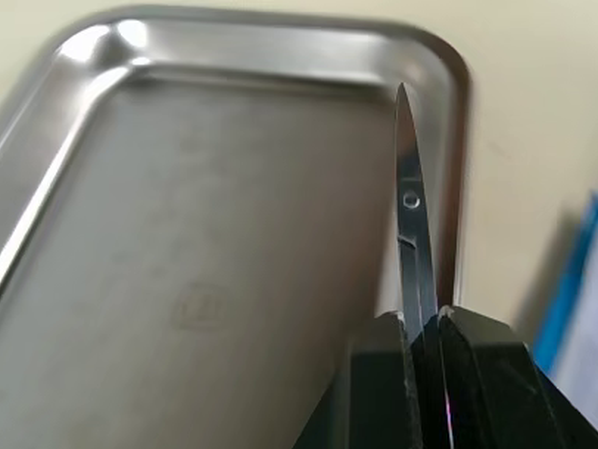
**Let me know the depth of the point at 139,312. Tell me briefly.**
The range from the camera to the point at 139,312 is 25.0 cm.

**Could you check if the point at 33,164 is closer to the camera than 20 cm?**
No.

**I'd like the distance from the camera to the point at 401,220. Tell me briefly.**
From where the picture was taken, the point at 401,220 is about 11.6 cm away.

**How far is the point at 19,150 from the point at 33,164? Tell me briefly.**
The estimated distance from the point at 33,164 to the point at 19,150 is 0.8 cm.

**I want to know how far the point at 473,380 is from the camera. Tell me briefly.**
The point at 473,380 is at a depth of 6.8 cm.

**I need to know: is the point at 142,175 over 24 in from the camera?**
No.

